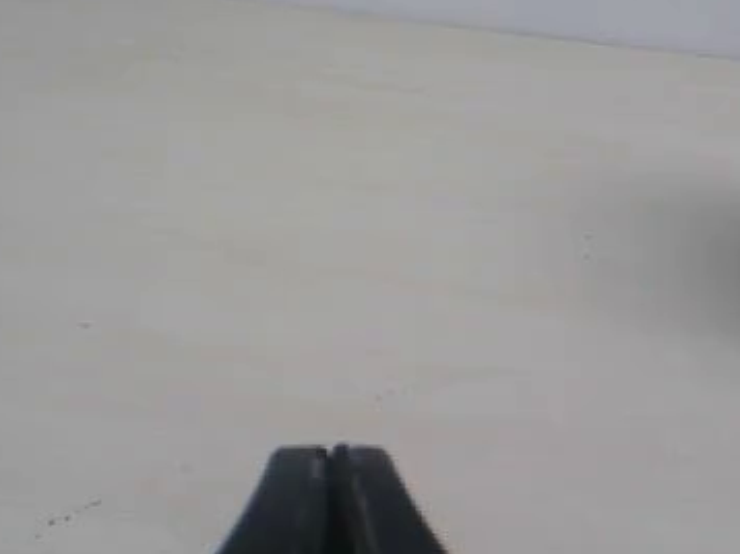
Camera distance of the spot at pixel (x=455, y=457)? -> 36.1 centimeters
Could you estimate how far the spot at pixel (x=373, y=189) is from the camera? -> 49.6 centimeters
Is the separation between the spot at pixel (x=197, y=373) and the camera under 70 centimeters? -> Yes
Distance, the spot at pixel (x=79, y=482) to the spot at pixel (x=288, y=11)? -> 40.8 centimeters
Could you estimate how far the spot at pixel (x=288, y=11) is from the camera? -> 66.1 centimeters
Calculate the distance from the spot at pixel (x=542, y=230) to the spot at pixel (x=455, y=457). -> 15.7 centimeters
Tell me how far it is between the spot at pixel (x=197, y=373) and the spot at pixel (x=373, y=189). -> 15.4 centimeters
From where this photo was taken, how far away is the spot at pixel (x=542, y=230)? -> 48.2 centimeters
